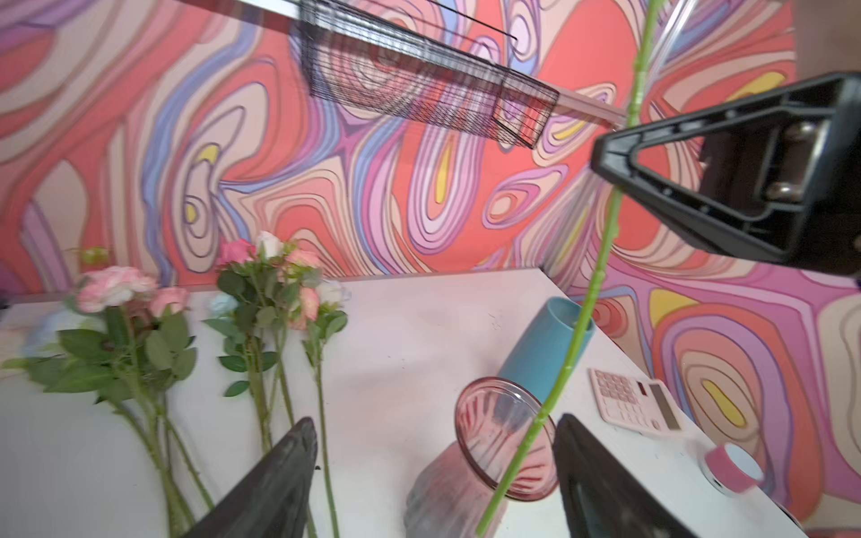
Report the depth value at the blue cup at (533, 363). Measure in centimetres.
44.1
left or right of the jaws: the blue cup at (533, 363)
right
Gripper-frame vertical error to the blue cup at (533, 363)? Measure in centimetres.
down 23.2
